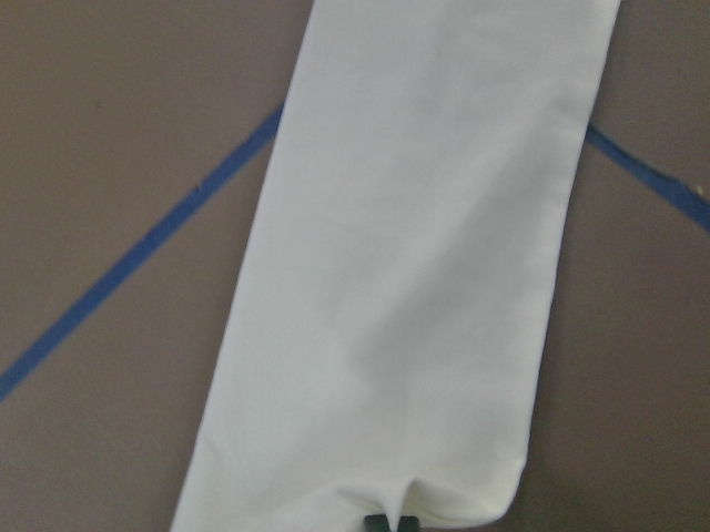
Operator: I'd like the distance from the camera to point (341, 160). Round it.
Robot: I'd say 25 centimeters.
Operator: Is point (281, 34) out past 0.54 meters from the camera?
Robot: nope
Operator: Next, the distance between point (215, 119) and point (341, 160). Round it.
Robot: Looks like 8 centimeters.
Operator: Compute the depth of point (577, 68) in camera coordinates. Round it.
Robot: The depth is 24 centimeters.
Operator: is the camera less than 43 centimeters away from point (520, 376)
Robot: yep
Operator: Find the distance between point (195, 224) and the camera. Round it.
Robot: Around 26 centimeters.
